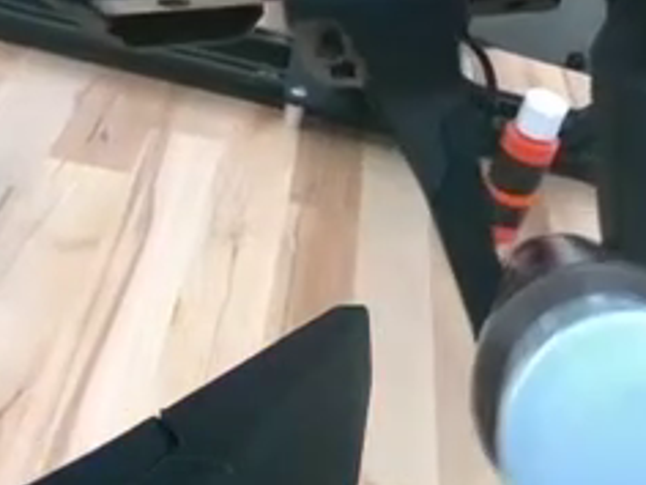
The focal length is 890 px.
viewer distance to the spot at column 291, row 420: 7.8 cm
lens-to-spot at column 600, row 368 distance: 8.7 cm
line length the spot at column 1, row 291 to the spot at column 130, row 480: 40.2 cm
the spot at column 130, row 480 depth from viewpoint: 6.7 cm
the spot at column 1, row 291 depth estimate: 44.8 cm
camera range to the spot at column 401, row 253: 53.1 cm
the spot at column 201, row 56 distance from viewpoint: 62.0 cm
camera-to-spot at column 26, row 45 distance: 61.3 cm
